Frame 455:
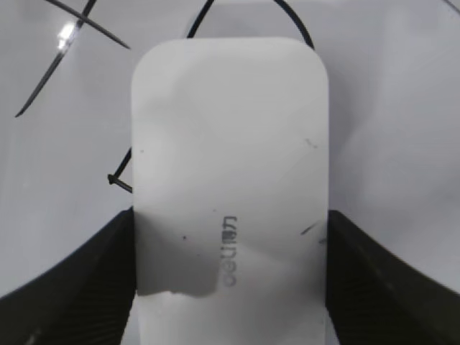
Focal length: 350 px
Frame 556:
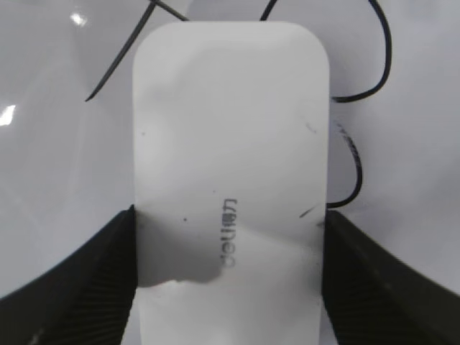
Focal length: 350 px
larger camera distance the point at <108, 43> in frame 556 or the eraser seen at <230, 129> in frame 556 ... The point at <108, 43> in frame 556.
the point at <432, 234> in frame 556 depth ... 15.0 cm.
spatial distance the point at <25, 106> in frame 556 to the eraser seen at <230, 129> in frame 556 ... 9.6 cm.
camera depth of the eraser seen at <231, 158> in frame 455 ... 10.7 cm.
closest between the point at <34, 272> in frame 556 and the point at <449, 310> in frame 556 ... The point at <449, 310> in frame 556.
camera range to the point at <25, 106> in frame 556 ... 15.0 cm.
